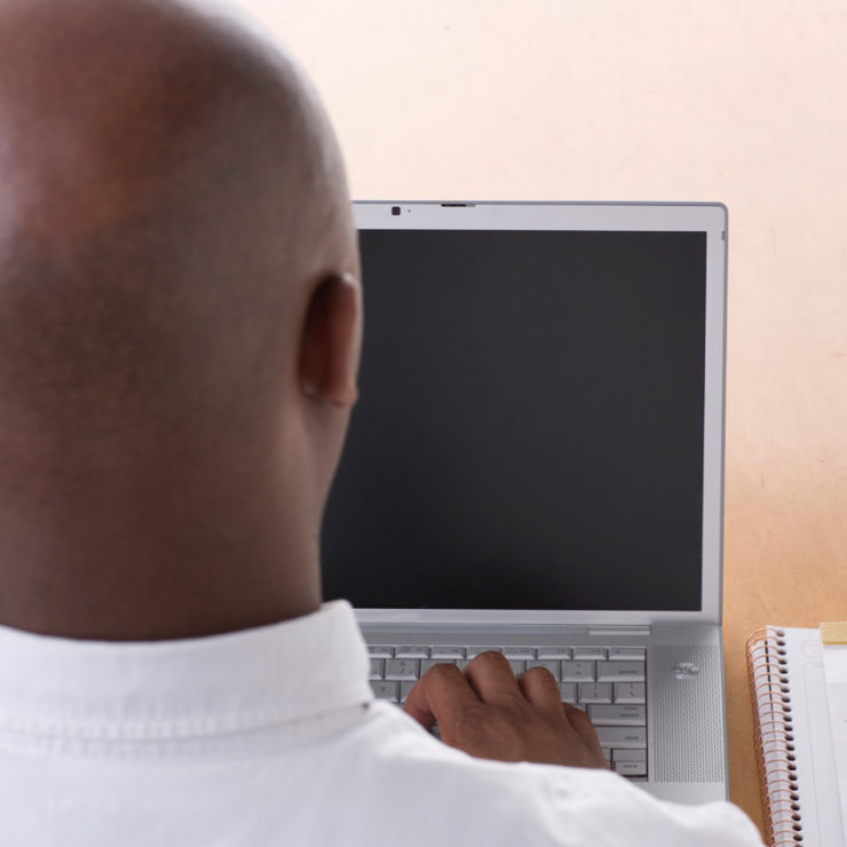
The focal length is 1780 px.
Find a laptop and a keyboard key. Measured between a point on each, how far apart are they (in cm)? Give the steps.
Laptop: at (546, 462), depth ≈ 97.6 cm
Keyboard key: at (617, 715), depth ≈ 92.7 cm
Difference across the image ≈ 13.5 cm
Depth difference = 97.6 - 92.7 = 4.9 cm
Distance = sqrt(difference across the image^2 + depth difference^2) = sqrt(13.5^2 + 4.9^2) = 14.4 cm
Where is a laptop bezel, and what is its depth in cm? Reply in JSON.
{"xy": [713, 375], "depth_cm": 95.6}
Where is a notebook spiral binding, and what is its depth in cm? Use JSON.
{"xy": [774, 736], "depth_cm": 92.0}
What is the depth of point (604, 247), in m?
0.961
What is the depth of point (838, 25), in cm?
121.2
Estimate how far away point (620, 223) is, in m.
0.959
